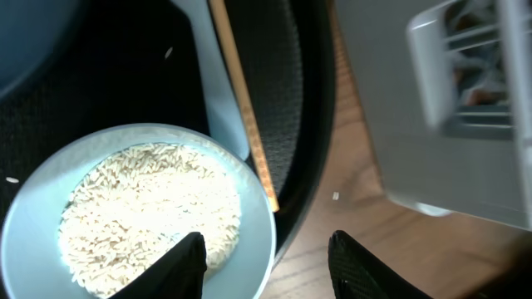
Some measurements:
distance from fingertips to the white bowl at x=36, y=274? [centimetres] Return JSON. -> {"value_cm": 11.4}
